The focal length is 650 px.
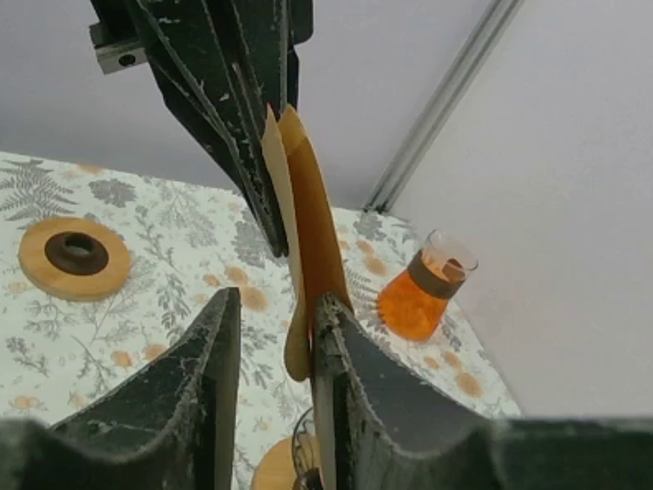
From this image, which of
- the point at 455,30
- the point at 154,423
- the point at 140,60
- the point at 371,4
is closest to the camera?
the point at 154,423

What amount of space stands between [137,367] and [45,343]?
0.301 ft

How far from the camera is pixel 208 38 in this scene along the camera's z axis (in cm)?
17.5

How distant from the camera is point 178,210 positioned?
85.4 centimetres

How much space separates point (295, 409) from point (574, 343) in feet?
1.189

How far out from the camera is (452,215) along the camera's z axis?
1.013m

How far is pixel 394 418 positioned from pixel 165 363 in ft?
0.129

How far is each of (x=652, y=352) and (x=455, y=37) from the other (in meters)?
0.514

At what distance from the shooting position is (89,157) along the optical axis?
0.897 metres

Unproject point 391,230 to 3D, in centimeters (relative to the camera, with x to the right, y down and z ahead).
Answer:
(10.4, -2.4, 106.1)

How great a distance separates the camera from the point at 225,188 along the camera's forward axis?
3.298ft

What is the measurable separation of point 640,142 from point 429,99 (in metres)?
0.352

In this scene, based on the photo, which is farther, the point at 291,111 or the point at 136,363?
the point at 136,363

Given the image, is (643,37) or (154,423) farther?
(643,37)

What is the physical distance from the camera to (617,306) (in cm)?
77.2

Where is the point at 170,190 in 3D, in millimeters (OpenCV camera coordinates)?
(-215, -75, 876)

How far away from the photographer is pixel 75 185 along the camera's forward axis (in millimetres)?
796

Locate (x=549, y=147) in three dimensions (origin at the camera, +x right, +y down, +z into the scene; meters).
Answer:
(0.295, -0.129, 0.871)

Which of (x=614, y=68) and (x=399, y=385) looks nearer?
(x=399, y=385)

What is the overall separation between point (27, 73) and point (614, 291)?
29.94 inches

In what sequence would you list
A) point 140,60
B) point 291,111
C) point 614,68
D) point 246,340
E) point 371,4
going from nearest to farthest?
point 291,111 → point 140,60 → point 246,340 → point 614,68 → point 371,4

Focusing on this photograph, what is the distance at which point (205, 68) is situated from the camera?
0.178 metres

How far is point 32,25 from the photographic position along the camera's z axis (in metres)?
0.743
